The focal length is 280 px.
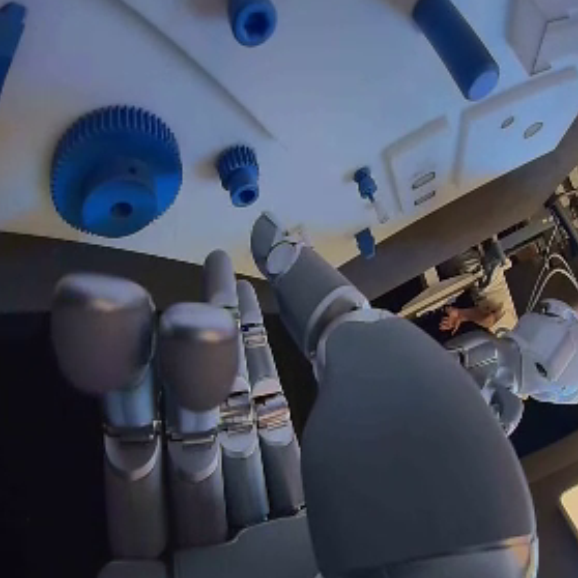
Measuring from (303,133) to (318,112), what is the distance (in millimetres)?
13

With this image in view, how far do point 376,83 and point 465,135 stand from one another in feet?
0.356

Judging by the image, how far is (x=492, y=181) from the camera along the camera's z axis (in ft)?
0.975

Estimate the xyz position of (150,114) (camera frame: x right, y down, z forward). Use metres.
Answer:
(-0.058, -0.060, 0.105)

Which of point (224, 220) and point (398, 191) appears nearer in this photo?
point (224, 220)

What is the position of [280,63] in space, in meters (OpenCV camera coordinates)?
(-0.005, -0.075, 0.104)

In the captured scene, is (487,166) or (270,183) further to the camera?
(487,166)

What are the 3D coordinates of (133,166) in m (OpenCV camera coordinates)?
(-0.064, -0.042, 0.104)

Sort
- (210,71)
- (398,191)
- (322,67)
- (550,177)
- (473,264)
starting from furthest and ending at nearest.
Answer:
1. (473,264)
2. (550,177)
3. (398,191)
4. (322,67)
5. (210,71)

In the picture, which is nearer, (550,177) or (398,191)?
(398,191)

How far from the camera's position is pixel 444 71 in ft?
0.436

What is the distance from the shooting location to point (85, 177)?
99 mm

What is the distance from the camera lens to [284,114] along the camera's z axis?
0.128m

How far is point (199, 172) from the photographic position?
14.8 cm

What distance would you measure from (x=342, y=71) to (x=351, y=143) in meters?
0.056

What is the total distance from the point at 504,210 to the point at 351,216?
0.385 meters

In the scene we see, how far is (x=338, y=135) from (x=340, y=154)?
0.019 metres

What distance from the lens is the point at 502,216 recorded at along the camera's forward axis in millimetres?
459

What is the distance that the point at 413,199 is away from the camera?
0.854 feet

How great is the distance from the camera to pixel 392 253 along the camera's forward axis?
1.409ft

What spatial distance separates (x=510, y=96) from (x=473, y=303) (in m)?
1.976

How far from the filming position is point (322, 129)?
151 millimetres

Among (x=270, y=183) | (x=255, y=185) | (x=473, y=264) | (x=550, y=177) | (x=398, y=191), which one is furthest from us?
(x=473, y=264)
